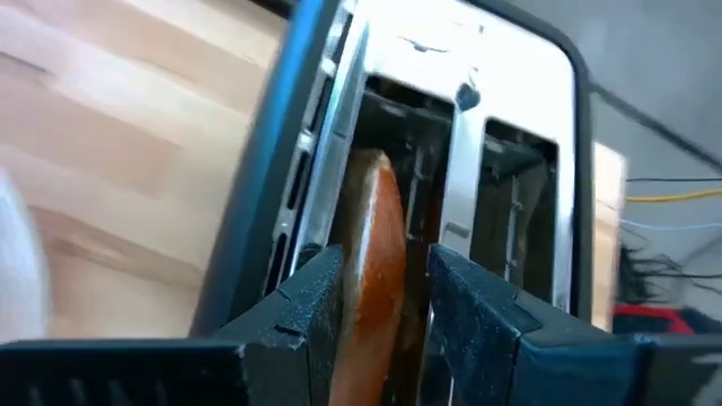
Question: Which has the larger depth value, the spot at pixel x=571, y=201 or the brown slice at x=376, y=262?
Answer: the spot at pixel x=571, y=201

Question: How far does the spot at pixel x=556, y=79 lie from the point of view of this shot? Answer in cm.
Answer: roughly 15.0 centimetres

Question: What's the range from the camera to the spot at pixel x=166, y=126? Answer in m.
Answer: roughly 0.278 metres

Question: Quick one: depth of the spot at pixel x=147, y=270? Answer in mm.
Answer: roughly 255 millimetres

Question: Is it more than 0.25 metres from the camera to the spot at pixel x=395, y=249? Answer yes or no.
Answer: no

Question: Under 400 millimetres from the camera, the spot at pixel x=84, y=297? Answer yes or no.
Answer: yes

